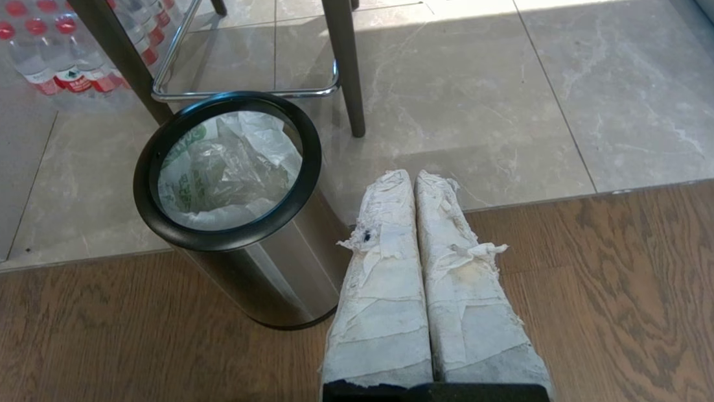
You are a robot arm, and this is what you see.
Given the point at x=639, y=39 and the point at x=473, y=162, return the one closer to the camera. That's the point at x=473, y=162.
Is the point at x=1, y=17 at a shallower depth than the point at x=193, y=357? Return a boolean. false
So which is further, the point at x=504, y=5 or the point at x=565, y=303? Probably the point at x=504, y=5.
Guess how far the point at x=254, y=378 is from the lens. 0.659 m from the camera.
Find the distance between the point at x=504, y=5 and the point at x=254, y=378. They're about 1.023 m apart.
